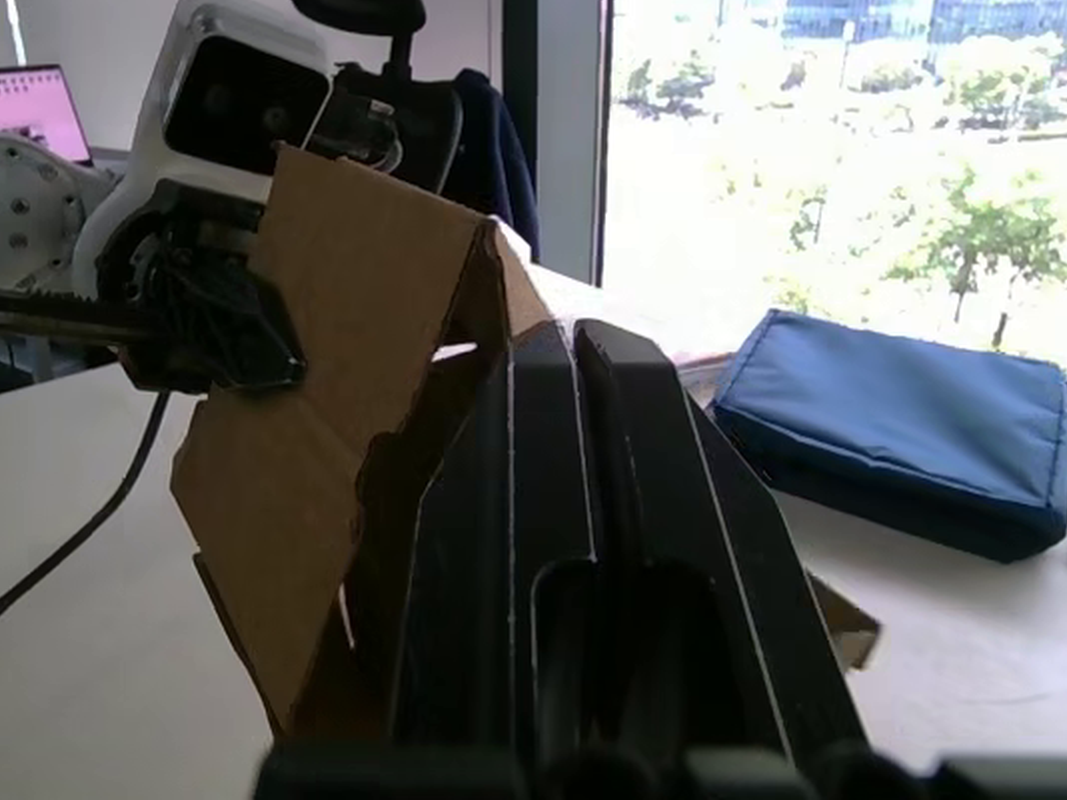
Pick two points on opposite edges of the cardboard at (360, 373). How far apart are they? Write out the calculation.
True size ~ 9.4 cm
Edges: (245, 664), (431, 195)
Size in the image = sqrt((431 - 245)**2 + (664 - 195)**2) = 505 px
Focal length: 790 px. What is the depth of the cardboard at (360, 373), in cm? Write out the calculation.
Depth = focal length * true size / size in the image = 790 * 9.4 / 505 = 14.7 cm
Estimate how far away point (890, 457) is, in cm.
44.9
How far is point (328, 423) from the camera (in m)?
0.150
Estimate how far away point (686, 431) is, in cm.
7.3
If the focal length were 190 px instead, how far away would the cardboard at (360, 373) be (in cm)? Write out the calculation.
Depth = focal length * true size / size in the image = 190 * 9.4 / 505 = 3.5 cm
